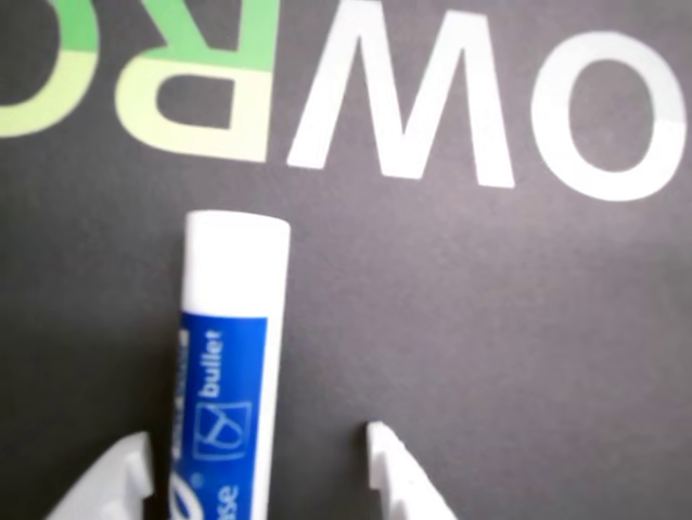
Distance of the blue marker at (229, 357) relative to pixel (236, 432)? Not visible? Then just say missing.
13 mm

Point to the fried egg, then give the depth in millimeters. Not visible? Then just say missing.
missing

